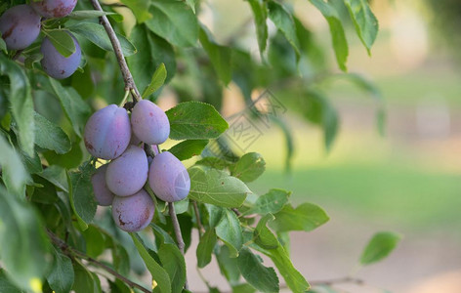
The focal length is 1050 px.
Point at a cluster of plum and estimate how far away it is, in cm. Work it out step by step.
Position in the image: (133, 162)
Edges: (121, 107), (146, 225)
Apparent size = sqrt((146 - 121)**2 + (225 - 107)**2) = 121 px
Actual size ~ 9.3 cm
Depth = focal length * actual size / apparent size = 1050 * 9.3 / 121 = 80.7 cm
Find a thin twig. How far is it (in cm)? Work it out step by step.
Position in the image: (177, 232)
Edges: (171, 202), (188, 289)
Apparent size = sqrt((188 - 171)**2 + (289 - 202)**2) = 89 px
Actual size ~ 7.3 cm
Depth = focal length * actual size / apparent size = 1050 * 7.3 / 89 = 86.1 cm
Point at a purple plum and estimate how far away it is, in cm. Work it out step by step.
Position in the image: (107, 132)
Edges: (99, 157), (117, 106)
Apparent size = sqrt((117 - 99)**2 + (157 - 106)**2) = 54 px
Actual size ~ 4.2 cm
Depth = focal length * actual size / apparent size = 1050 * 4.2 / 54 = 81.7 cm
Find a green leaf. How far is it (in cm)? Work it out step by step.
Position in the image: (82, 194)
Edges: (81, 166), (85, 229)
Apparent size = sqrt((85 - 81)**2 + (229 - 166)**2) = 63 px
Actual size ~ 5.2 cm
Depth = focal length * actual size / apparent size = 1050 * 5.2 / 63 = 86.7 cm
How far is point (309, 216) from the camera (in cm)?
98.9
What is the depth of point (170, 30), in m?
0.981
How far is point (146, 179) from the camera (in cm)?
83.8
